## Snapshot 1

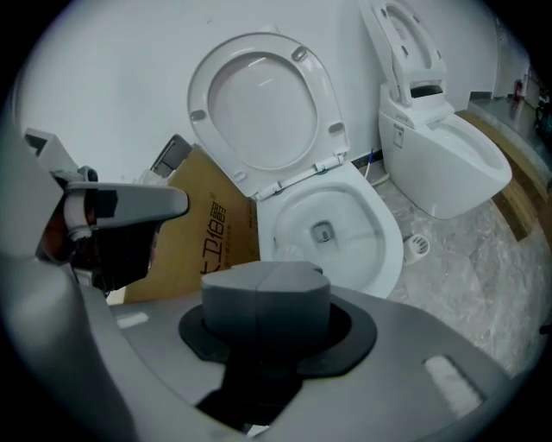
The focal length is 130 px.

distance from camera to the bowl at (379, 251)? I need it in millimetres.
approx. 244 mm
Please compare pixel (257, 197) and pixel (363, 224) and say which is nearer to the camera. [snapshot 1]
pixel (363, 224)
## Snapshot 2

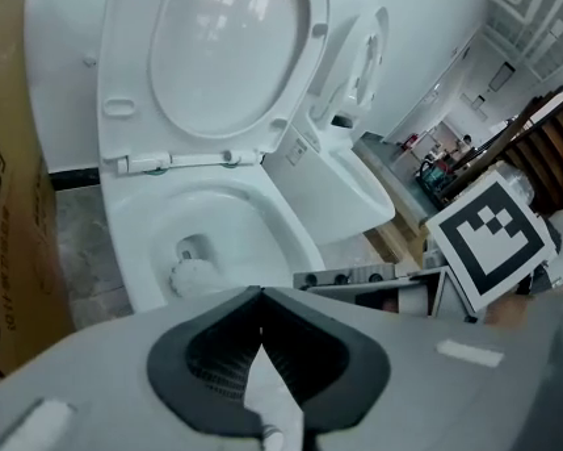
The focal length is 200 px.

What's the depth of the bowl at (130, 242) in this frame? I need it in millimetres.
approx. 227 mm
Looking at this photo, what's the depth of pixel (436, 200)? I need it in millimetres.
approx. 2401 mm
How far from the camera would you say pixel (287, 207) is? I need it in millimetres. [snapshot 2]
approx. 448 mm
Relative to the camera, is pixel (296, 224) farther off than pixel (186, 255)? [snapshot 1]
yes
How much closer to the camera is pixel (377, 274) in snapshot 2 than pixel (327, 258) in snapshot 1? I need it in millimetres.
286 mm
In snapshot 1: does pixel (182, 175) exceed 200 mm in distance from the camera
yes
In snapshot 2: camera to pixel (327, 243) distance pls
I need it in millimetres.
approx. 1088 mm
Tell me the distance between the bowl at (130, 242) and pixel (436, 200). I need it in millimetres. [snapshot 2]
approx. 3202 mm
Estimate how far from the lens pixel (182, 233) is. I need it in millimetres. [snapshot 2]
approx. 422 mm
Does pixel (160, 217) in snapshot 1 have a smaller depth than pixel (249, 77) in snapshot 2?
yes
